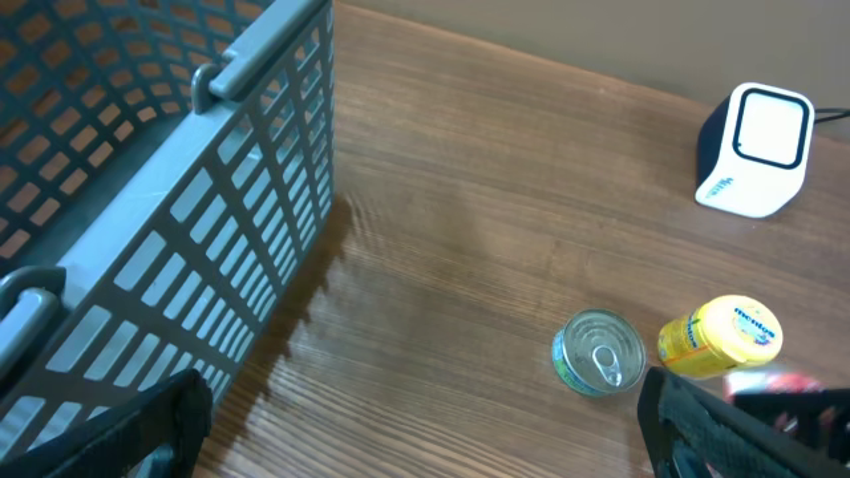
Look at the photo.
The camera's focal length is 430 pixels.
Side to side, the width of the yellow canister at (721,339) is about 55 mm.
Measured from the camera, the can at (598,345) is 385 mm away.
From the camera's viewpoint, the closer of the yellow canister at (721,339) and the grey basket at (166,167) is the grey basket.
